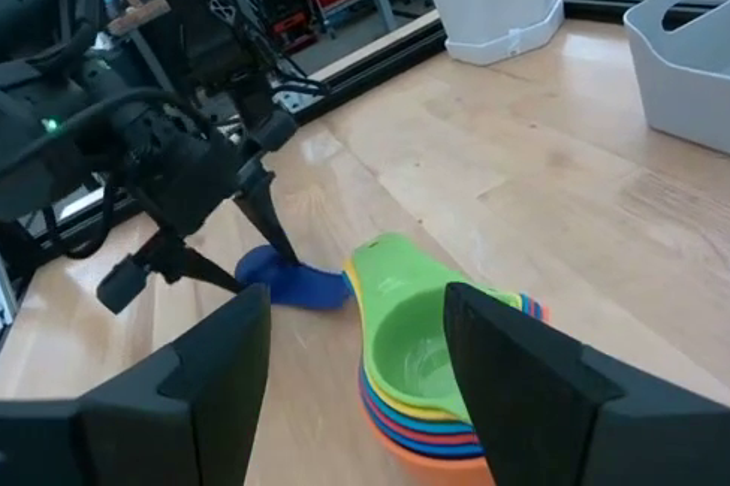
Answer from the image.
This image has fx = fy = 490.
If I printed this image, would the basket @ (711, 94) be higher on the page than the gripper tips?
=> yes
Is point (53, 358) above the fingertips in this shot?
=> no
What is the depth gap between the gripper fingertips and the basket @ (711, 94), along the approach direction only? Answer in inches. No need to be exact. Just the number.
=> 8
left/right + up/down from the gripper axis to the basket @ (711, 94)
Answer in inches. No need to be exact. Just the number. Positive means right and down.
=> (+9, -1)
